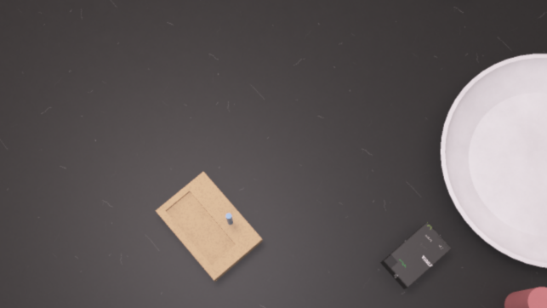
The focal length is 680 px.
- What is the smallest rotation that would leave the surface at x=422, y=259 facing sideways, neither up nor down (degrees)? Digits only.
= 90
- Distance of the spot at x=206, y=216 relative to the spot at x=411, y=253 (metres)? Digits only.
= 0.23
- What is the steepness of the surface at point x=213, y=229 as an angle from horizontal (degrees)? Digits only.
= 1
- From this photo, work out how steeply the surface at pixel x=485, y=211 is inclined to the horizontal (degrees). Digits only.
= 26
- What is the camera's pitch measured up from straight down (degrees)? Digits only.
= 16
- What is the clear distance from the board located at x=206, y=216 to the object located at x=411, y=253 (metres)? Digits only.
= 0.13
